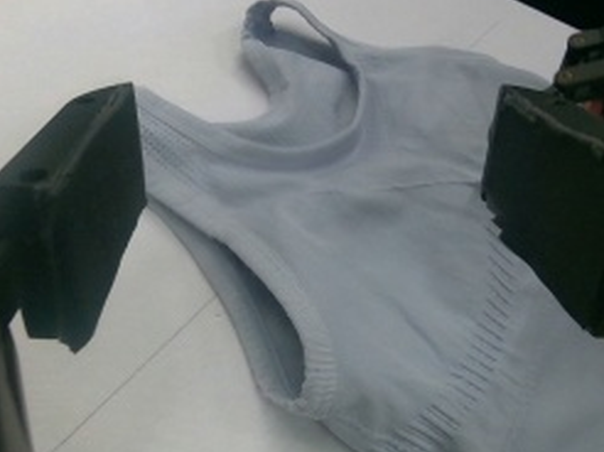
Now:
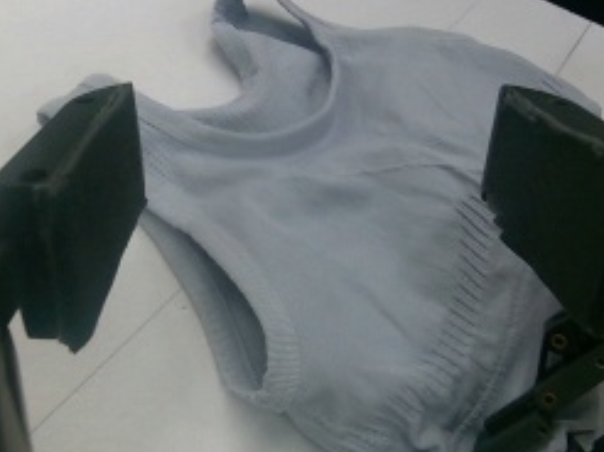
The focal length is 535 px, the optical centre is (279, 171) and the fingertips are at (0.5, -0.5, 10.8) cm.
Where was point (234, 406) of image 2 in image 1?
[270, 412]
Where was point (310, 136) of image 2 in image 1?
[340, 151]
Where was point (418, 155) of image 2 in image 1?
[447, 172]
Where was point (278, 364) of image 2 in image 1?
[316, 373]
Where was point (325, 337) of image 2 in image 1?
[358, 347]
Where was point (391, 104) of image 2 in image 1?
[418, 121]
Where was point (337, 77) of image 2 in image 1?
[364, 94]
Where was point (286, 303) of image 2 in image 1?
[321, 313]
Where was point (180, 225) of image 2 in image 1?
[216, 235]
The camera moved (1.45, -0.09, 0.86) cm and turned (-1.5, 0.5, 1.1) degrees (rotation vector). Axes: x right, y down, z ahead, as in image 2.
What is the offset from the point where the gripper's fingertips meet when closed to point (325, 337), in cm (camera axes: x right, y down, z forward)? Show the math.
Same point in image 1: (358, 347)
Lens distortion: small
Without the rotation = (358, 347) rotated by (1.5, -0.5, -1.1) degrees = (356, 330)
Disparity in x = 356 − 325 = 31 px
Pixels from centre = 356 − 279 = 77 px
Depth = (focal length × move right − pixels from centre × move ahead) ÷ disparity = (535 × 1.45 − 77 × 0.86) ÷ 31 = (775.75 − 66.22) ÷ 31 = 709.53 ÷ 31 = 22.9 cm
Right of the camera = (x − centre x) × depth ÷ focal length = (325 − 279) × 22.9 ÷ 535 = 2.0 cm
Down from the camera = (y − centre y) × depth ÷ focal length = (337 − 171) × 22.9 ÷ 535 = 7.1 cm
From the fingertips = (right, down, depth) − fingertips = (2.0, 7.1, 22.9) − (0.5, -0.5, 10.8) = (1.5, 7.6, 12.1) cm
Is that point where the fingertips would close? no
